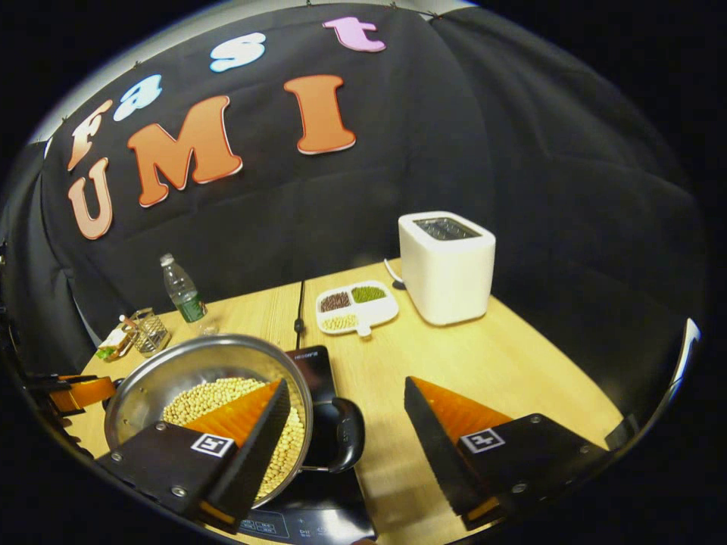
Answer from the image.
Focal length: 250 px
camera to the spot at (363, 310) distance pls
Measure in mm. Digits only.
472
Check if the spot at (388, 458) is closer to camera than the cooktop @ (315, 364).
yes
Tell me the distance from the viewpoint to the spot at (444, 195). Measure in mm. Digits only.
726
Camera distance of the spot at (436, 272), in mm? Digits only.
347
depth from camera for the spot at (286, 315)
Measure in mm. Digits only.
527
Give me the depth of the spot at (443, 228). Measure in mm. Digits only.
409
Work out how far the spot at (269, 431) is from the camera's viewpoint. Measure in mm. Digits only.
90
